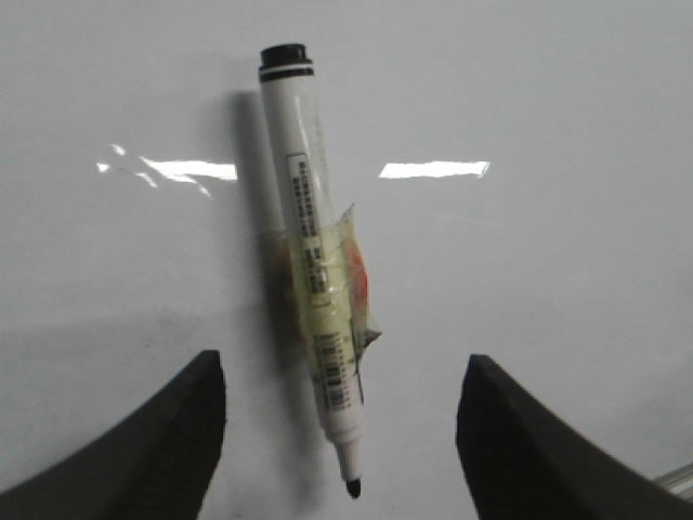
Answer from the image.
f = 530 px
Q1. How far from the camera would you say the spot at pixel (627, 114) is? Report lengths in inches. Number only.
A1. 10

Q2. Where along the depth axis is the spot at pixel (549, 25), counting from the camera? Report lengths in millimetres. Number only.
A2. 216

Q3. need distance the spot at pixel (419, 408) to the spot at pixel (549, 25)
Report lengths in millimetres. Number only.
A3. 159

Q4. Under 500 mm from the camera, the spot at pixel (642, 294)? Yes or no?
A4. Yes

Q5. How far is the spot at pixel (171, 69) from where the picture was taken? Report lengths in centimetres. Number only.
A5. 15

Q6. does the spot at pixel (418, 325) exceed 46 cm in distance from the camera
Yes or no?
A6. No

